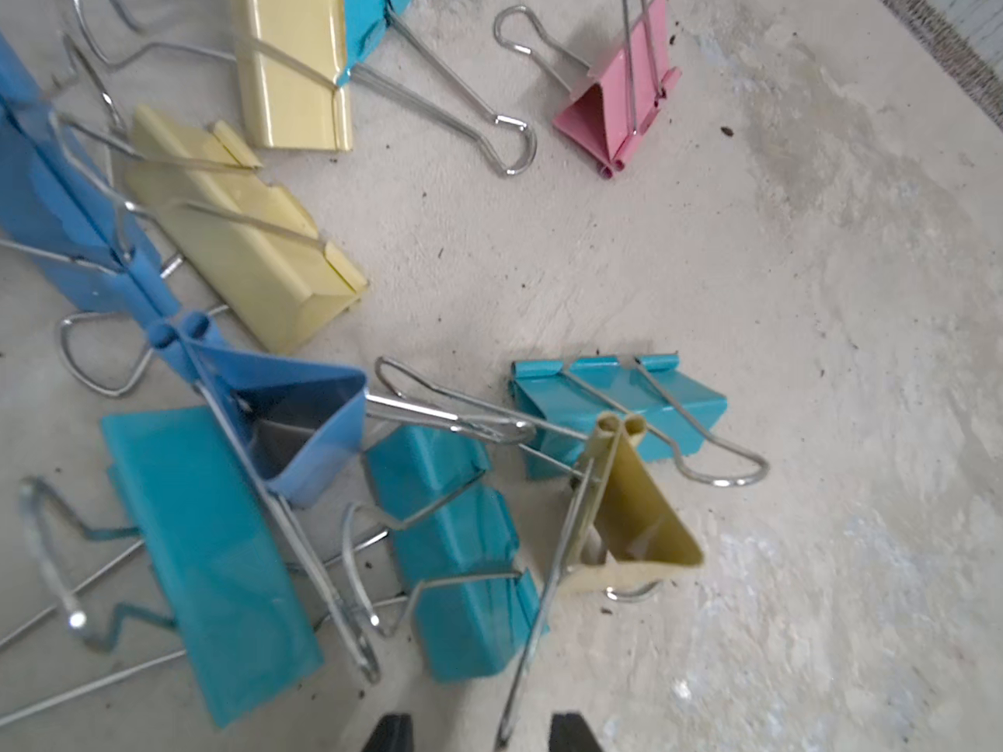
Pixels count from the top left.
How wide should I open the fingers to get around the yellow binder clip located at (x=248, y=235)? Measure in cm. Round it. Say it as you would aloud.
Two centimetres
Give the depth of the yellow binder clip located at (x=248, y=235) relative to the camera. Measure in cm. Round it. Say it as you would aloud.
Ten centimetres
